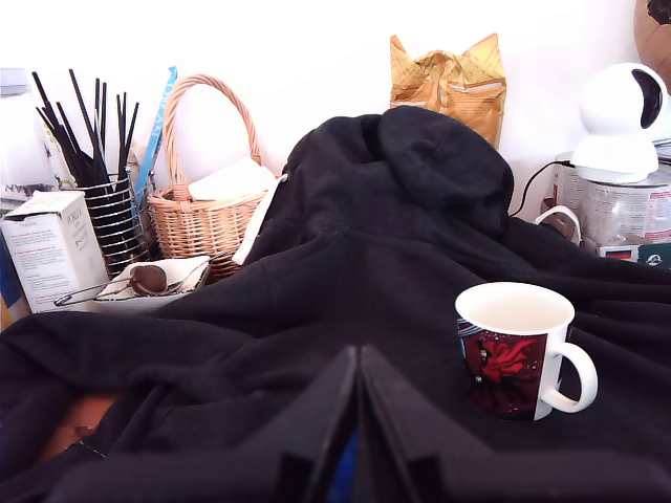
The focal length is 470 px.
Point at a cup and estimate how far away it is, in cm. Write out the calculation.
Location: (525, 376)
Opposite edges: (518, 283), (536, 419)
Size in the image = sqrt((536 - 518)^2 + (419 - 283)^2) = 137 px
Real size: about 10.0 cm
Distance = focal length * real size / size in the image = 470 * 10.0 / 137 = 34.3 cm
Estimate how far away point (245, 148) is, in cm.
73.9
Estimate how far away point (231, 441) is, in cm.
34.0
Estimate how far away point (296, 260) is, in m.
0.49
